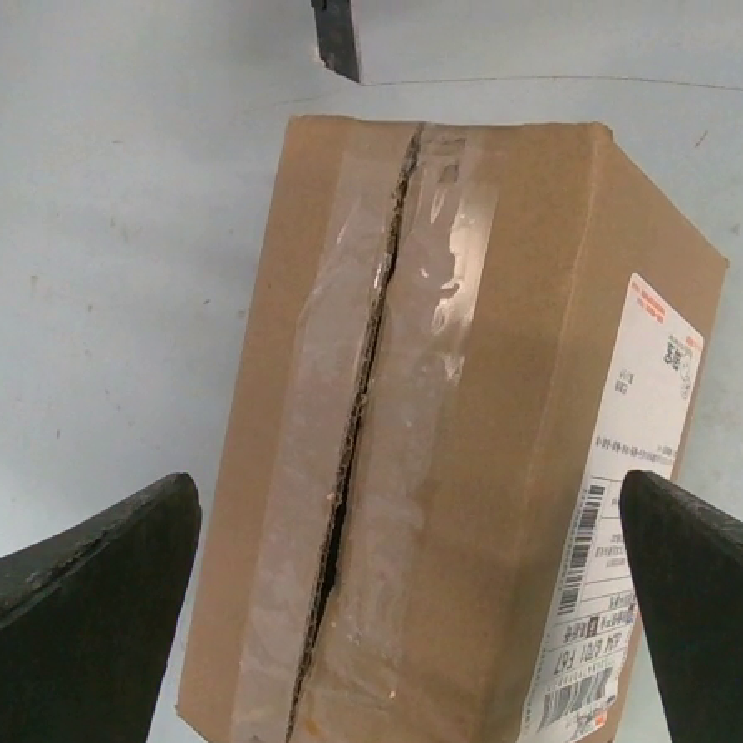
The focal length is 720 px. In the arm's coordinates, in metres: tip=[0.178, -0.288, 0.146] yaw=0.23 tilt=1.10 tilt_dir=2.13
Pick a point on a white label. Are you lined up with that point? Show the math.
White label: at (657, 353)
Where the gripper would land if lowered vertically: (450, 485)
Offset right in the image ~ 0.033 m
Offset up in the image ~ 0.035 m
Image right, in the arm's axes = (cos(yaw), sin(yaw)) = (cos(0.23), sin(0.23)) = (0.974, 0.228)
Image up, in the arm's axes = (-sin(yaw), cos(yaw)) = (-0.228, 0.974)
Move = offset right * image right + offset up * image up = 0.033 * (0.974, 0.228) + 0.035 * (-0.228, 0.974) = (0.024, 0.042) m
Target = tip + move = (0.178, -0.288) + (0.024, 0.042) = (0.202, -0.246) m
Length of the move = sqrt(0.024**2 + 0.042**2) = 0.048 m
Lined up (within 0.02 m)? 0.048 >= 0.02, so no
